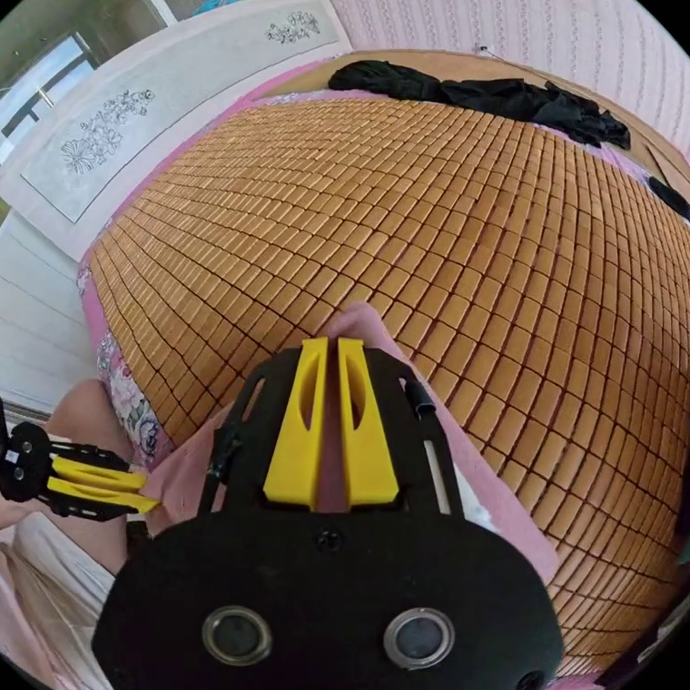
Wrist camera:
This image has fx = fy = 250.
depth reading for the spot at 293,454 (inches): 3
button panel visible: No.
